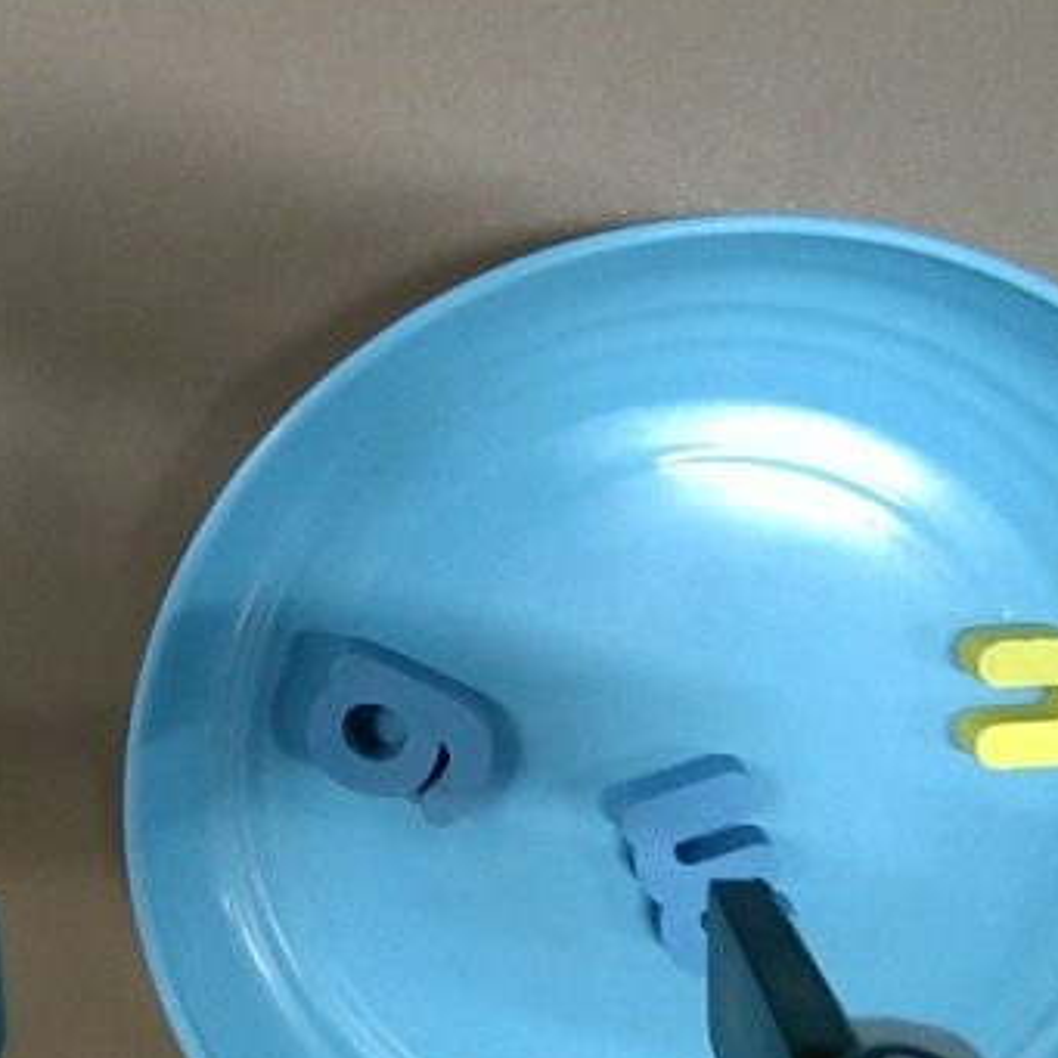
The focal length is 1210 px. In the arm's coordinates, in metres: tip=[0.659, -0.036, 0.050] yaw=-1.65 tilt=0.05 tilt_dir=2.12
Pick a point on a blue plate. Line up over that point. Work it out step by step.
Blue plate: pixel (693, 485)
Going straight down, the gripper lands at: (380, 775)
Error right in the picture ≈ 0.053 m
Error up in the picture ≈ 0.048 m
Picture right, in the arm's axes = (cos(yaw), sin(yaw)) = (cos(-1.65), sin(-1.65)) = (-0.079, -0.997)
Picture up, in the arm's axes = (-sin(yaw), cos(yaw)) = (0.997, -0.079)
Move = error right × picture right + error up × picture up = 0.053 × (-0.079, -0.997) + 0.048 × (0.997, -0.079) = (0.044, -0.057) m
Target = tip + move = (0.659, -0.036) + (0.044, -0.057) = (0.703, -0.093) m
Distance to move = √(0.044² + (-0.057)²) = 0.072 m
Lined up already (within 0.02 m)? 0.072 ≥ 0.02, so no
